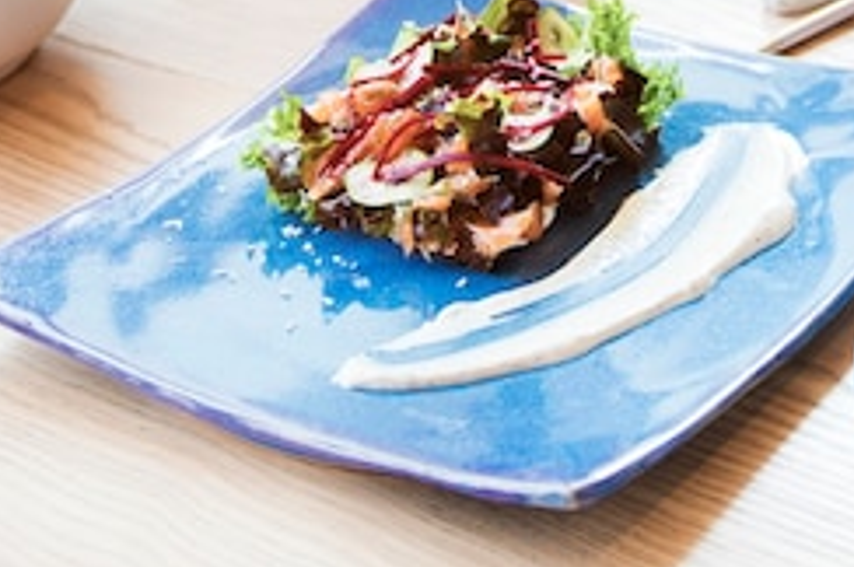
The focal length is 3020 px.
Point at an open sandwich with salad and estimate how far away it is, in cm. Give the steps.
Location: (474, 131)
Edges: (267, 183), (677, 75)
Size in the image = √((677 - 267)² + (183 - 75)²) = 424 px
Real size ≈ 14.1 cm
Depth = focal length × real size / size in the image = 3020 × 14.1 / 424 = 100.4 cm
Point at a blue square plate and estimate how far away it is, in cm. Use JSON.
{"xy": [348, 295], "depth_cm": 97.2}
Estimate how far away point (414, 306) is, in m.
0.965
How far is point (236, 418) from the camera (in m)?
0.918
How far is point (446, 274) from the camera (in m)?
0.981
